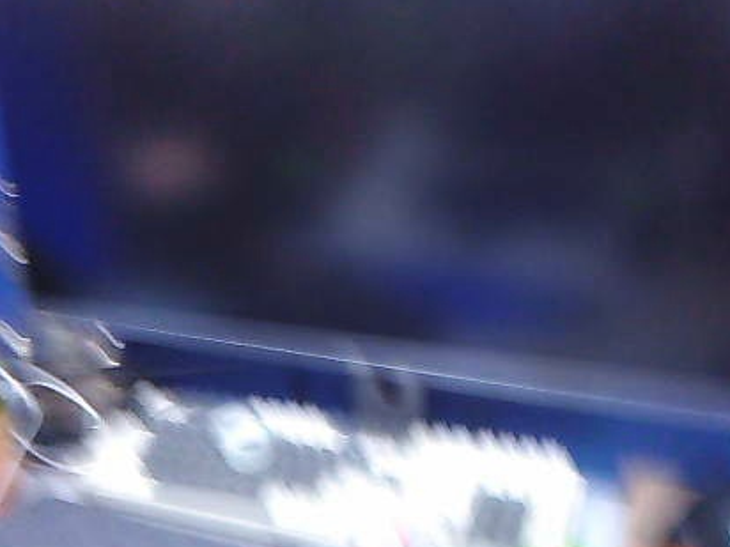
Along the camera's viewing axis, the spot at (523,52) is 509 mm out.
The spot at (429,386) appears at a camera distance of 764 mm.
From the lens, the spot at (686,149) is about 495 mm away.
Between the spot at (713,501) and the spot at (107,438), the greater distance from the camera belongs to the spot at (107,438).
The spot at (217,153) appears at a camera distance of 613 mm.
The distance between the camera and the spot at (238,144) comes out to 605 mm.
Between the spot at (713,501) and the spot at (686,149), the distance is 293 mm.
